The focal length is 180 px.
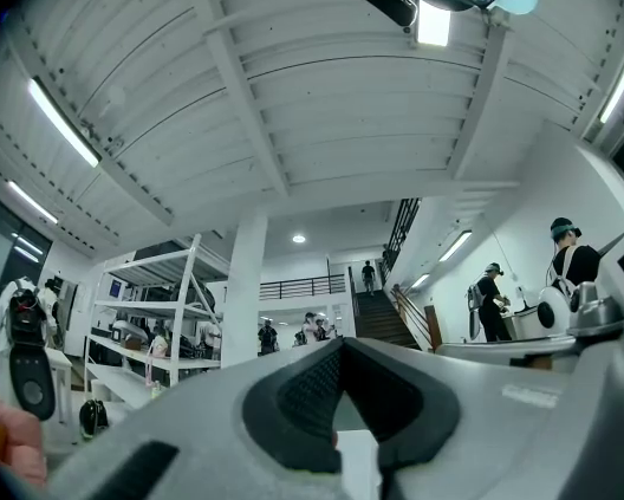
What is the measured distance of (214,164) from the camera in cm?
181.8

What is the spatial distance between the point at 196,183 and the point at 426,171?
9.334ft

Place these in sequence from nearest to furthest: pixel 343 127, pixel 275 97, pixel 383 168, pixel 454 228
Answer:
pixel 275 97 < pixel 343 127 < pixel 383 168 < pixel 454 228

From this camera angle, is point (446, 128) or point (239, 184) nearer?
point (446, 128)

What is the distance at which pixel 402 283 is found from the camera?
493.4 cm

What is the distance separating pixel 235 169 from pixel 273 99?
2.949 feet

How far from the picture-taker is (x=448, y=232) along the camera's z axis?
2.952 m

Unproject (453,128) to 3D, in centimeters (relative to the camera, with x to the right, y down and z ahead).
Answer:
(142.0, -130.1, 130.1)

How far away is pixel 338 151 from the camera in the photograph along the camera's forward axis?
1.721 metres

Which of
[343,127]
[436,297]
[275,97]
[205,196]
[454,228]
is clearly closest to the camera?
[275,97]

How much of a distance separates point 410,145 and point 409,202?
84.98 inches

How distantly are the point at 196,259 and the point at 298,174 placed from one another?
137.9 centimetres

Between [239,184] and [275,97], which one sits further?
[239,184]

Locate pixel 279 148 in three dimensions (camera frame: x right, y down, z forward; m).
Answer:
(-0.348, -1.029, 1.688)

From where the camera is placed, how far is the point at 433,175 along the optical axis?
1794mm

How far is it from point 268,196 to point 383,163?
1.415 metres

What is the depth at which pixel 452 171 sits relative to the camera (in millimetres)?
1658

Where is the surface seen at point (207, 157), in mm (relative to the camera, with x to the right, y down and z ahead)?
(-1157, -994, 1727)

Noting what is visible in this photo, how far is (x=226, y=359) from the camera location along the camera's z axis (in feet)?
4.303

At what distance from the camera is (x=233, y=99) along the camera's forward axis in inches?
42.57

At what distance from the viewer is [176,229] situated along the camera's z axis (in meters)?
2.441

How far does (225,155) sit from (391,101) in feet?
5.619

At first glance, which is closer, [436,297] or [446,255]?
[446,255]
